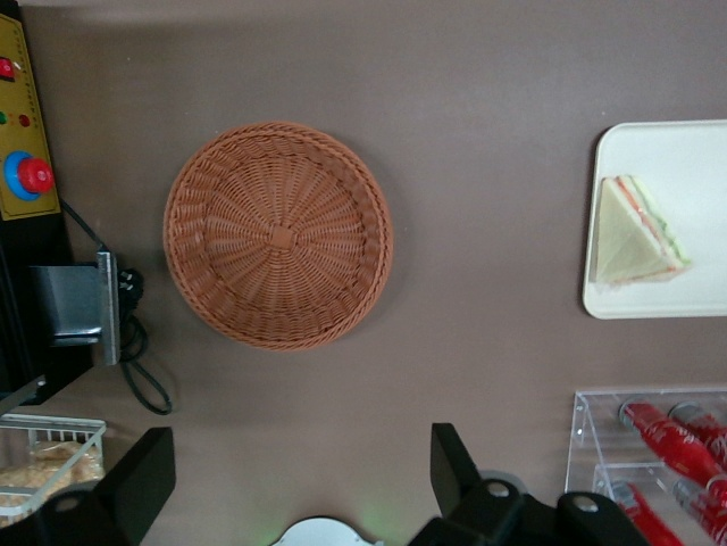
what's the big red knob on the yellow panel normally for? emergency stop
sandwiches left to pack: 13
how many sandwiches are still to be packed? 13 sandwiches
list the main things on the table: round basket, sandwich on a plate, red bottles in a clear bin, white basket, black machine with a yellow panel
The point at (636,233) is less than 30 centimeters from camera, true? No.
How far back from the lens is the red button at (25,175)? About 51.6 centimeters.
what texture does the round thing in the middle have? woven wicker
